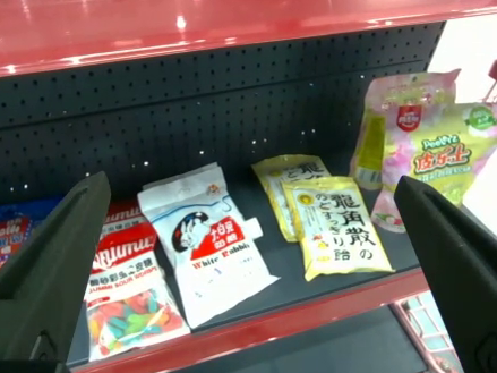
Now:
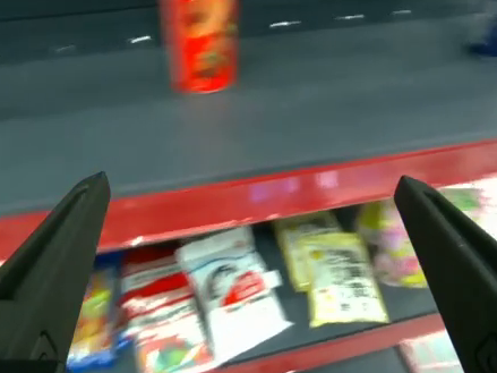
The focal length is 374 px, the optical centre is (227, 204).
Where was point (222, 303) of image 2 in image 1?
[191, 256]
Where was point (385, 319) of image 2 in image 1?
[388, 268]
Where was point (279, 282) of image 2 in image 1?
[260, 232]
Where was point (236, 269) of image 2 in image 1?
[208, 217]
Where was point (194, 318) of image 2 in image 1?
[156, 275]
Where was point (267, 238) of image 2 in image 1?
[247, 187]
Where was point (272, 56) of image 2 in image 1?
out of view
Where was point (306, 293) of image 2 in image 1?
[297, 241]
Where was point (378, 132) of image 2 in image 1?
out of view
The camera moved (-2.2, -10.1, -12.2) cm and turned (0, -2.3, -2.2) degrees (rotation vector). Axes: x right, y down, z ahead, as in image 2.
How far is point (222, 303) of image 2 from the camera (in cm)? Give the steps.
Same point in image 1: (191, 256)
Lens distortion: small
With the camera's turn undone = (191, 256) rotated by (0, 2.3, 2.2) degrees = (204, 255)
Shift in y = 255 - 303 = -48 px
Pixels from centre = 255 - 204 = 51 px
Depth = (focal length * move down - pixels from centre * move ahead) / shift = (374 * (-10.1) - 51 * (-12.2)) / (-48) = (-3777.4 - (-622.2)) / (-48) = -3155.2 / (-48) = 65.7 cm
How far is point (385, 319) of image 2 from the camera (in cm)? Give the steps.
Same point in image 1: (388, 268)
Lens distortion: small
With the camera's turn undone = (388, 268) rotated by (0, 2.3, 2.2) degrees = (403, 276)
Shift in y = 276 - 319 = -43 px
Pixels from centre = 276 - 204 = 72 px
Depth = (focal length * move down - pixels from centre * move ahead) / shift = (374 * (-10.1) - 72 * (-12.2)) / (-43) = (-3777.4 - (-878.4)) / (-43) = -2899 / (-43) = 67.4 cm
